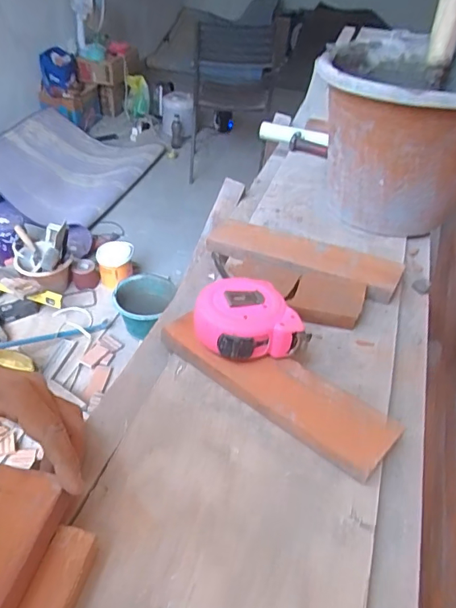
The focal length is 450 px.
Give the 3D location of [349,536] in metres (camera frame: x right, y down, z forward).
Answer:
(0.085, 0.163, 0.303)

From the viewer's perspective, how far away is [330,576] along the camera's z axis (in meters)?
0.28

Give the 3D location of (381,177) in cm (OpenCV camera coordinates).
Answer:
(17.8, -14.2, 59.6)

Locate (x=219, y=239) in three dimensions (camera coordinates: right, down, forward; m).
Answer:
(-0.013, -0.073, 0.576)

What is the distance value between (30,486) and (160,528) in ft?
0.31

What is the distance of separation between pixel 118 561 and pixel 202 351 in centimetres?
19.4

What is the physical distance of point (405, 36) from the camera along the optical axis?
0.69 metres

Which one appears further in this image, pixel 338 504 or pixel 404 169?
pixel 404 169

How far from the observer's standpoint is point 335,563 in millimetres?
285

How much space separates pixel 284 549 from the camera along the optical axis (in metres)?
0.29

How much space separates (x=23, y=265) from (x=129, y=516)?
192.9 cm

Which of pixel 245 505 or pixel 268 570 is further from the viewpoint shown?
pixel 245 505

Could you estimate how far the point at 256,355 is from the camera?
410 millimetres

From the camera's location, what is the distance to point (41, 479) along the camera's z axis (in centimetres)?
27.3

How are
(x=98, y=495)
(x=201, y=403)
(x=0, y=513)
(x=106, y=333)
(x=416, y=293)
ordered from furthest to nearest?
(x=106, y=333), (x=416, y=293), (x=201, y=403), (x=98, y=495), (x=0, y=513)

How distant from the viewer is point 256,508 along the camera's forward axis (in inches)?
12.40

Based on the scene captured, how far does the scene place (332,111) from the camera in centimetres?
59.8

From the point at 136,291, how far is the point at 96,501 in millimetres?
1625

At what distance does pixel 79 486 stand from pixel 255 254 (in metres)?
0.37

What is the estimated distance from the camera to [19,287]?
6.017ft

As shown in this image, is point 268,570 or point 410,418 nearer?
point 268,570

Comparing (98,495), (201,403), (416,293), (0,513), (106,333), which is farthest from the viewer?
(106,333)

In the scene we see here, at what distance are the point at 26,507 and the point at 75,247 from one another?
6.900 ft
